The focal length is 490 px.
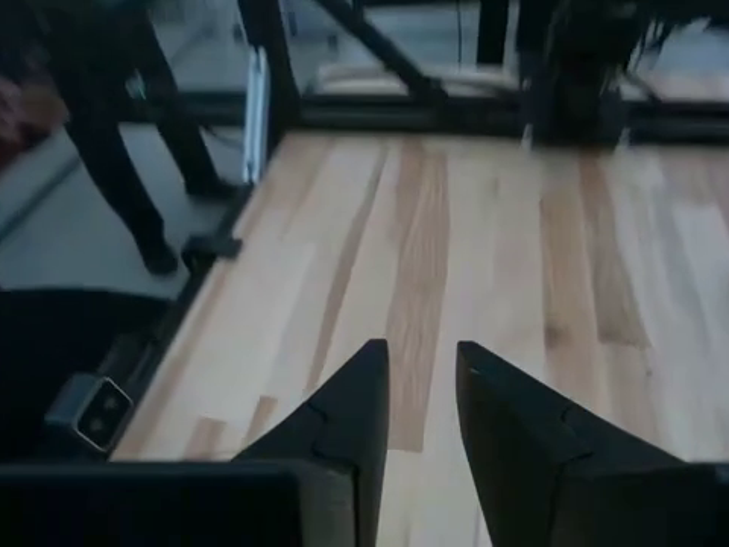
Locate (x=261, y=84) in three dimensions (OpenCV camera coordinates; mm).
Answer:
(-127, -234, 611)

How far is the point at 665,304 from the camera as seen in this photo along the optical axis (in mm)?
403

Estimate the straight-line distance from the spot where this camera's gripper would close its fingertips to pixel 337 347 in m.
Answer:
0.305

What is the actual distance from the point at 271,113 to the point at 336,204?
0.620 ft

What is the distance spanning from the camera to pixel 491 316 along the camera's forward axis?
0.411 metres

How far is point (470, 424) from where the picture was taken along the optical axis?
9.3 centimetres

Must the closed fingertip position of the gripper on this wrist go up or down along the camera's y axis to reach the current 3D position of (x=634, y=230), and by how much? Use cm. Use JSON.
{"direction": "up", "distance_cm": 6.0}

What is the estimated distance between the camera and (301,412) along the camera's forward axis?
0.072m

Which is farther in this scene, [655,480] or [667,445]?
[667,445]

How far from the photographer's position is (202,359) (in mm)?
422

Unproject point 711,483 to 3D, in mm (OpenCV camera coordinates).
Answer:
(26, 15, 35)

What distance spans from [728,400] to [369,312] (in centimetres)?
27.5

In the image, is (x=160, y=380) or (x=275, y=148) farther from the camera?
(x=275, y=148)

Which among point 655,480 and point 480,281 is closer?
point 655,480

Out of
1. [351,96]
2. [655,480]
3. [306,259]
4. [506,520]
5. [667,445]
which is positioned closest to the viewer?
[655,480]

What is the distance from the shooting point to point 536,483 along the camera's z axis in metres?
0.065

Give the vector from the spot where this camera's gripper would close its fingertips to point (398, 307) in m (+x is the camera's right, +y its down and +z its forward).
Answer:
(0.017, 0.011, 0.319)

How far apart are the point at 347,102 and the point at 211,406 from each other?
1.438 ft

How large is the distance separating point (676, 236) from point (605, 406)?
201 millimetres

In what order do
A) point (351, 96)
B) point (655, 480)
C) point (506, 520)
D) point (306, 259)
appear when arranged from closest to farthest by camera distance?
point (655, 480), point (506, 520), point (306, 259), point (351, 96)

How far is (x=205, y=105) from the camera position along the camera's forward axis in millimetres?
680

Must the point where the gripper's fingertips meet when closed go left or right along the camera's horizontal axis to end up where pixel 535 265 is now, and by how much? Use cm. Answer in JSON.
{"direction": "right", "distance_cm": 14.2}

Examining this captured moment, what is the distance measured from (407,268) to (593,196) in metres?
0.208

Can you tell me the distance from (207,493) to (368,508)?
4.2 cm

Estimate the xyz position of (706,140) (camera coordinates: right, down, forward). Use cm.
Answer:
(38.5, -15.0, 54.4)

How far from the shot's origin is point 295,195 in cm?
55.7

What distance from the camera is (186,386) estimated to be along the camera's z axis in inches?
15.95
